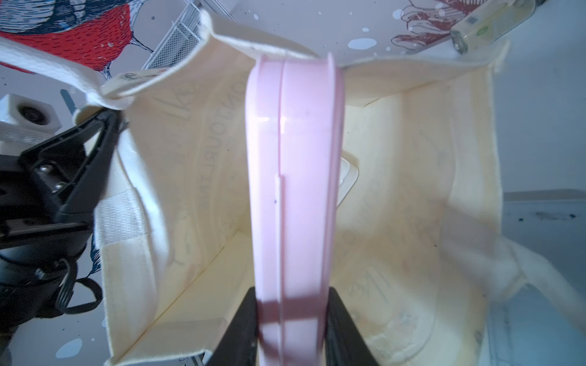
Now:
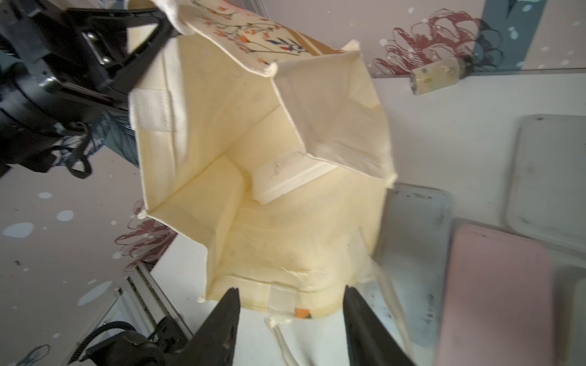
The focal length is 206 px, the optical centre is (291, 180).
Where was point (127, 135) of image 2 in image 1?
hidden
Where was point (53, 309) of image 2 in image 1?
out of view
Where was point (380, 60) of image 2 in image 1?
[400, 36]
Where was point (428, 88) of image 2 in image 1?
[487, 40]
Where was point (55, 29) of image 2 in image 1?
moved
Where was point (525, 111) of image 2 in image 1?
out of view
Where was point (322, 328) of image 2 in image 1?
out of view
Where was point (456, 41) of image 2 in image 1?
out of view
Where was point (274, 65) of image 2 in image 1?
moved
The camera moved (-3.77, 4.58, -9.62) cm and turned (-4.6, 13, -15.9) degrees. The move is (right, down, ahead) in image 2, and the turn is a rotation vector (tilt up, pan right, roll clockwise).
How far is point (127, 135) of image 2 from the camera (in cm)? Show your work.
Match in image 1: hidden, so can't triangulate
Depth by eye: about 48.2 cm
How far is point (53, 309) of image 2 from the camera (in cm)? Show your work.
Match in image 1: out of view, so can't triangulate
Depth by eye: about 45.0 cm
